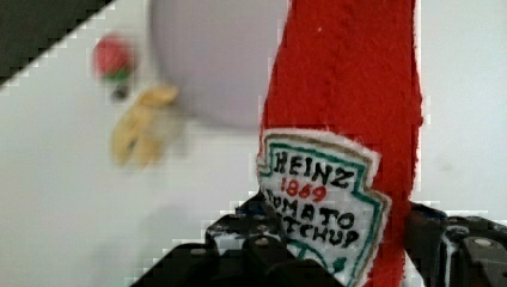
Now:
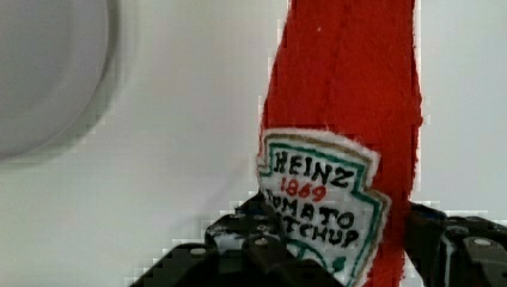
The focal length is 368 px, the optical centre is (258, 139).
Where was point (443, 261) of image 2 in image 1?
on the gripper
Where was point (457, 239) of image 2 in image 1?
on the gripper
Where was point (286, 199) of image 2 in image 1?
moved
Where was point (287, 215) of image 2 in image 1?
moved
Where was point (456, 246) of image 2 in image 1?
on the gripper
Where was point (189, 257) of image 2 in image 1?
on the gripper
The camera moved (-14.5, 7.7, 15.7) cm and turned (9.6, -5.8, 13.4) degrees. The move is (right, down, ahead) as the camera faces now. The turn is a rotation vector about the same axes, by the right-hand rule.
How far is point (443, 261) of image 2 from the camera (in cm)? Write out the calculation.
Match in image 1: it moves with the camera, so can't triangulate
Depth by eye ≈ 12.1 cm
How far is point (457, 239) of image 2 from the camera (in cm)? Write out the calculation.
Match in image 1: it moves with the camera, so can't triangulate
Depth by eye ≈ 11.7 cm
